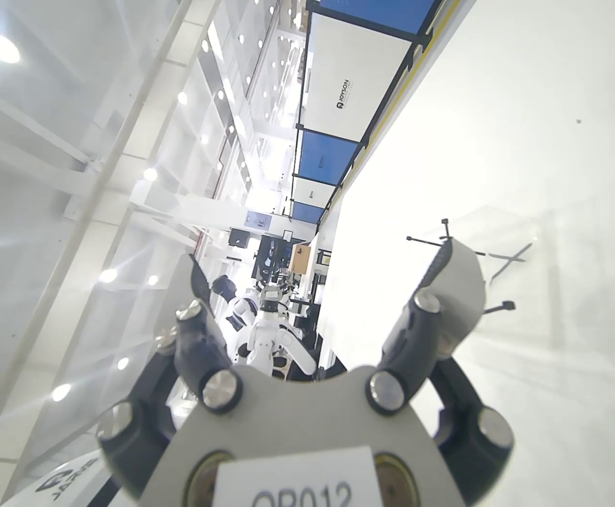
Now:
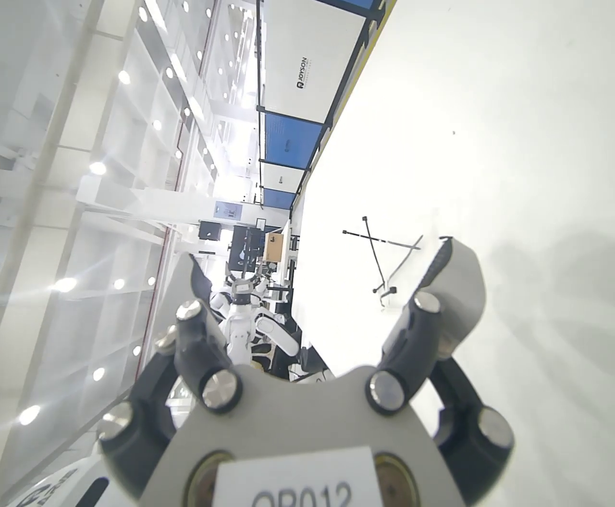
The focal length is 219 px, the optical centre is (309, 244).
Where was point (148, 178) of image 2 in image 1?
[191, 186]
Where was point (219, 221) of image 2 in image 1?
[249, 230]
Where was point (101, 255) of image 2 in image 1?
[141, 252]
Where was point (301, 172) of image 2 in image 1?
[331, 188]
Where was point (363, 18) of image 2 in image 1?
[409, 43]
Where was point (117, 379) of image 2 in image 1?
[138, 370]
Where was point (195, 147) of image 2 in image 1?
[234, 161]
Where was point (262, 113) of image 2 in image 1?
[301, 131]
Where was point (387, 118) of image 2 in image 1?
[459, 118]
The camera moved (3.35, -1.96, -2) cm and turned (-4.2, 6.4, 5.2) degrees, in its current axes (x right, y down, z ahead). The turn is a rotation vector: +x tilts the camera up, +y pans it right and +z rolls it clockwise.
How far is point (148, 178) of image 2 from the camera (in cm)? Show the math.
In image 1: (191, 186)
Lens distortion: small
Corrected for the turn = (191, 186) rotated by (4.2, -6.4, -5.2) degrees = (148, 177)
Shift in y = 177 − 178 = -1 px, too small to triangulate
Depth ≈ 594.9 cm
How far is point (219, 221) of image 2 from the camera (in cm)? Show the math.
In image 1: (249, 230)
Lens distortion: small
Corrected for the turn = (249, 230) rotated by (4.2, -6.4, -5.2) degrees = (219, 220)
Shift in y = 220 − 221 = -1 px, too small to triangulate
Depth ≈ 548.3 cm
